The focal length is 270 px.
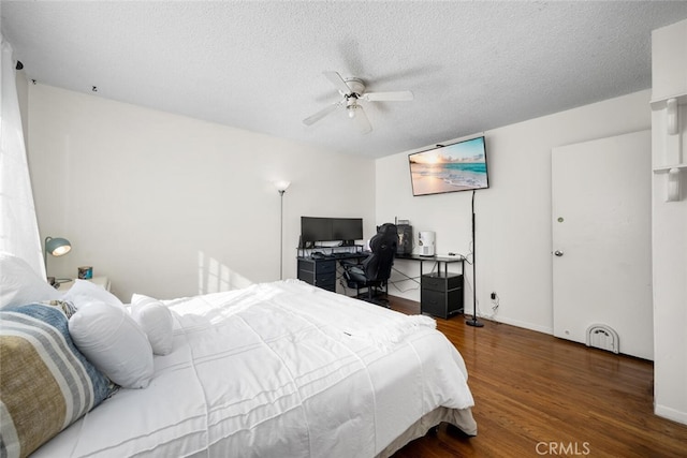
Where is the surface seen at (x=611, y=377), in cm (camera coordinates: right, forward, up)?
(214, 218, -118)

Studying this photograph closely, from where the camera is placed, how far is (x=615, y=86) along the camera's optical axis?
246 centimetres

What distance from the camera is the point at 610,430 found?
161cm

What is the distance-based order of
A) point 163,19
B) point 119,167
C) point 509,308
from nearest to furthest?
1. point 163,19
2. point 119,167
3. point 509,308

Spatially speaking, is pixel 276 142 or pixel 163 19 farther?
pixel 276 142

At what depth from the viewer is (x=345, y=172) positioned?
4668 millimetres

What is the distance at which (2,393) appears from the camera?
623 millimetres

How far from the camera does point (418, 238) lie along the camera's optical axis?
14.6ft

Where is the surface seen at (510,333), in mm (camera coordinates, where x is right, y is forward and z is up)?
(1902, 3107, -1187)

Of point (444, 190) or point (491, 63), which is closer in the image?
point (491, 63)

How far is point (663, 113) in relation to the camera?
178cm

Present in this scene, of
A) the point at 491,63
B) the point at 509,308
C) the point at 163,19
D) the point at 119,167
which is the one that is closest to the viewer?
the point at 163,19

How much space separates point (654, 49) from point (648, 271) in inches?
71.9

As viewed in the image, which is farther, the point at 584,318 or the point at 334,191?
the point at 334,191

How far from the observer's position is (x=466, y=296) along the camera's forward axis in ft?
12.5

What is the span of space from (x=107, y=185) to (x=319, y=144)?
103 inches

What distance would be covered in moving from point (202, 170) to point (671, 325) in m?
4.28

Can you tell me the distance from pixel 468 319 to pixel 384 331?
2656 millimetres

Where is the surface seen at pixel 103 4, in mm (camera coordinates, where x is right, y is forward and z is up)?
(-1382, 1570, 1292)

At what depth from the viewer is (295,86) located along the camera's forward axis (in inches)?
97.0

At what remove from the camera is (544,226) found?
10.2 ft

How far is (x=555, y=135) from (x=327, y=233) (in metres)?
3.12

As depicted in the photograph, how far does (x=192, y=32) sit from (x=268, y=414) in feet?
7.33
